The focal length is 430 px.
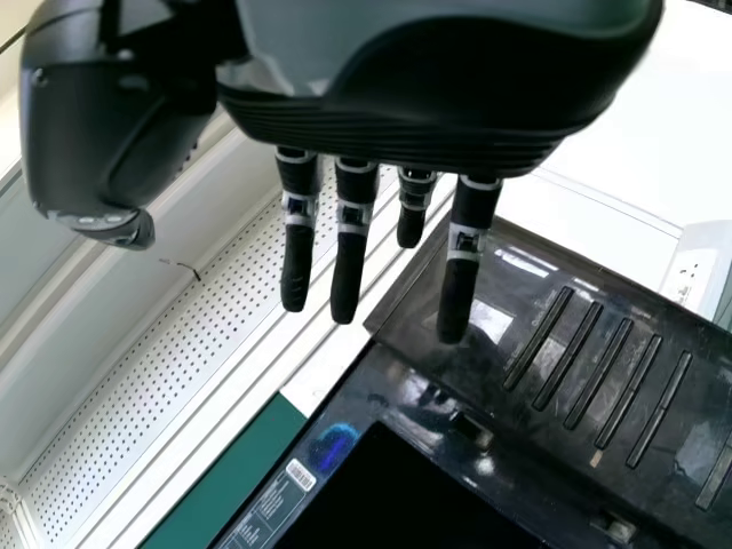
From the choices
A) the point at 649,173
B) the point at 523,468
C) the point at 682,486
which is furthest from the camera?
the point at 649,173

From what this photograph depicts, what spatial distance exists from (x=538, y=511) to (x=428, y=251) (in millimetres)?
168

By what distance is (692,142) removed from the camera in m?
0.66

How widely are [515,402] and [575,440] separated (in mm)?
37

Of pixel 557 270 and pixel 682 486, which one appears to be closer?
pixel 682 486

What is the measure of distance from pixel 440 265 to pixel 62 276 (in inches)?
26.77

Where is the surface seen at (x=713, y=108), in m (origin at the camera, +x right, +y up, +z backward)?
(0.618, 0.314, -0.668)

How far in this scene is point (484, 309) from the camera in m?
0.24

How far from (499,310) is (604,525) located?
0.13 metres

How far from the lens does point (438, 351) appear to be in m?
0.23

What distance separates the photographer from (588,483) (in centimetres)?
18.1

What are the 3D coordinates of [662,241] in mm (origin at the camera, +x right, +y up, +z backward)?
(426, 42, -611)

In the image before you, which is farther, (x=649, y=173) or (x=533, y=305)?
(x=649, y=173)

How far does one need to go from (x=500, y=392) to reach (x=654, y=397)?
8.1 cm

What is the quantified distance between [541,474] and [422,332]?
0.341 ft

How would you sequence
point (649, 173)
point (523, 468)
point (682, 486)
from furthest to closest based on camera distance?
1. point (649, 173)
2. point (523, 468)
3. point (682, 486)

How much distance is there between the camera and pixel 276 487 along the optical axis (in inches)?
9.06

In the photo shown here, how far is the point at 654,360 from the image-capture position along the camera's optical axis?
0.20 m

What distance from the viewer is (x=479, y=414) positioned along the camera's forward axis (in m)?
0.21

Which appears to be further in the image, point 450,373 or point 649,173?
point 649,173

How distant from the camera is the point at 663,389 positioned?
0.621 feet

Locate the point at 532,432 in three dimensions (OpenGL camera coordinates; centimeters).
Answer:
(6.7, -8.2, -19.9)

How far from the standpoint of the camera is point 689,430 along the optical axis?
175mm
